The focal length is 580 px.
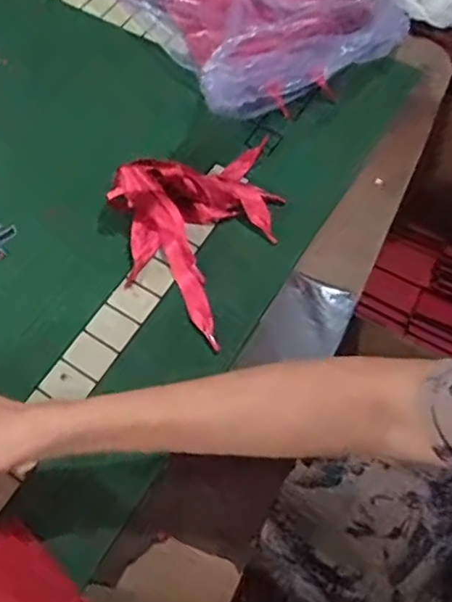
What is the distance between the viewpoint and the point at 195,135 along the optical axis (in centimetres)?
69.5

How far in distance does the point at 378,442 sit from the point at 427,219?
56.0 cm

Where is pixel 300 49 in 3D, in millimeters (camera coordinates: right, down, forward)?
(72, -240, 539)

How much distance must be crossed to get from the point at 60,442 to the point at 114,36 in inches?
19.05

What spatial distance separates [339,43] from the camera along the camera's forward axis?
55.5cm

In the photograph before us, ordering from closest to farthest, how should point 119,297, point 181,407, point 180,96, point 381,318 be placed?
1. point 181,407
2. point 119,297
3. point 180,96
4. point 381,318

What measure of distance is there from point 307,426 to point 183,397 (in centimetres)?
8.1

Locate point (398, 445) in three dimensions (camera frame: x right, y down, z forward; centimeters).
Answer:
(10.9, 9.1, 37.9)

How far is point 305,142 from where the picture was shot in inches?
26.40

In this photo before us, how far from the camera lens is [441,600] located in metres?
0.520

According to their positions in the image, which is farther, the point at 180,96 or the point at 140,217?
the point at 180,96

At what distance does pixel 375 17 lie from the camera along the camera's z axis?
622 millimetres

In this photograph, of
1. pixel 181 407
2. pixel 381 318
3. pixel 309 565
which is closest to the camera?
pixel 181 407

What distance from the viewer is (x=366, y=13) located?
0.611 m

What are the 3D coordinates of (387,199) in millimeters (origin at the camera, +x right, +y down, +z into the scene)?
(178, -112, 639)

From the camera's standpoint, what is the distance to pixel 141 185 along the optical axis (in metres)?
0.516

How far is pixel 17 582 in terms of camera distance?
38.0cm

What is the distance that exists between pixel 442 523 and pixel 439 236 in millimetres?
433

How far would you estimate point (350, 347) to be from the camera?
2.306ft

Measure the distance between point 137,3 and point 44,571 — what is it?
575 millimetres

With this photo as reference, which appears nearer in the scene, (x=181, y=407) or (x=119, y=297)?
(x=181, y=407)

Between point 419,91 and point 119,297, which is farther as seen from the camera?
point 419,91

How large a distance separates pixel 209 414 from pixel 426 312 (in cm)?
50.7
